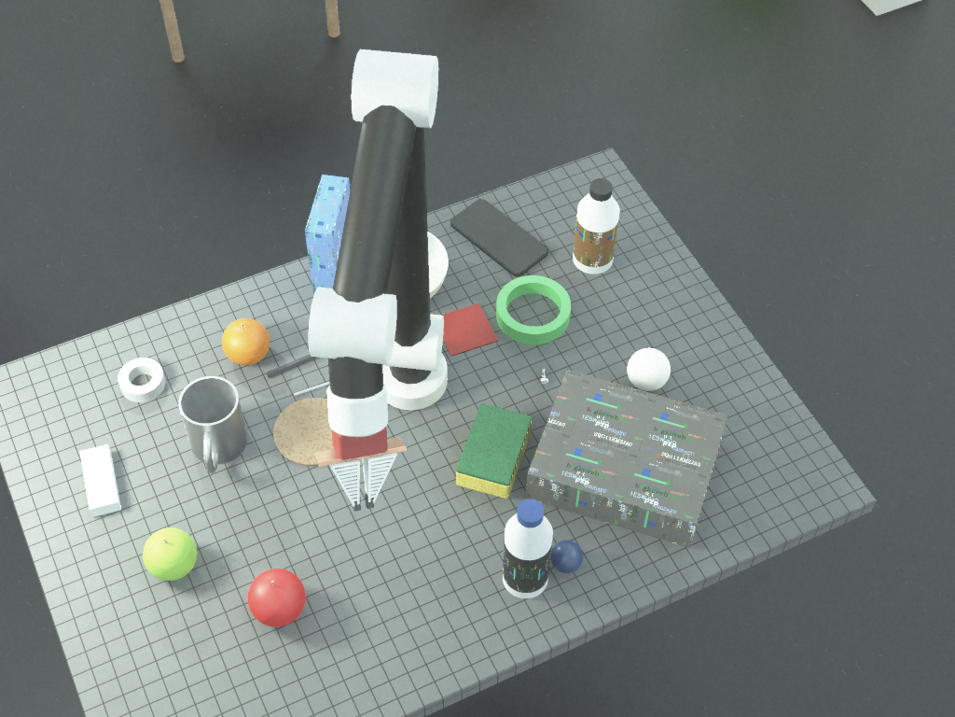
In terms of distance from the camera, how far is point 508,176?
3144 mm

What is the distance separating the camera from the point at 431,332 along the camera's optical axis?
5.731ft

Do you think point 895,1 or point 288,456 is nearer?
point 288,456

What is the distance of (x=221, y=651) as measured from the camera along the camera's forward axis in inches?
64.26

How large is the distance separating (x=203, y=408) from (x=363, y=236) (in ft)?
1.627

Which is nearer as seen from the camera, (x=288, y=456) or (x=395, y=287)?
(x=395, y=287)

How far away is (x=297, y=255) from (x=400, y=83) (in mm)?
1643

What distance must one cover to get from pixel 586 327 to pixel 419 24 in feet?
5.702

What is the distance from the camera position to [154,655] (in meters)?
1.628

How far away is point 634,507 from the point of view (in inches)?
66.30

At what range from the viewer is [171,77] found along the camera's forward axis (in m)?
3.323

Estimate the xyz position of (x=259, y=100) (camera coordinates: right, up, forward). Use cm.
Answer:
(-51.1, 60.5, 328.1)

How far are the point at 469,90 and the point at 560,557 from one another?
1.861 m

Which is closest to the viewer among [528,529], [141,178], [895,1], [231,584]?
[528,529]

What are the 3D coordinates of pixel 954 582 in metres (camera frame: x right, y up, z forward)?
(0.874, -0.409, 2.561)

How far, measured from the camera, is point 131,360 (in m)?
1.852

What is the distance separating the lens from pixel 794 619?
2.514 metres

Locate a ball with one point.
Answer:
[566,556]
